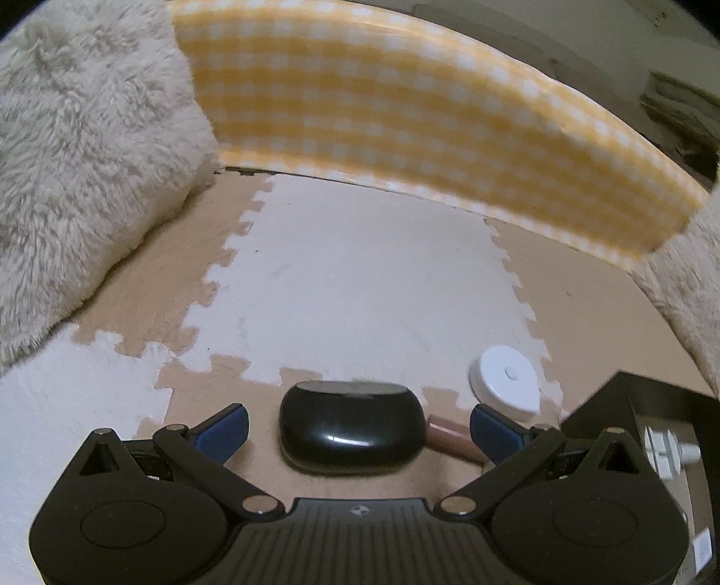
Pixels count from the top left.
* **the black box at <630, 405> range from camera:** 0.148m.
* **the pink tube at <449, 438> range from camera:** 0.181m.
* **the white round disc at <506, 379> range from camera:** 0.214m.
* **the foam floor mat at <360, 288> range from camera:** 0.270m.
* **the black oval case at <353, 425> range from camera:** 0.162m.
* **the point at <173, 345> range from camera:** 0.200m.
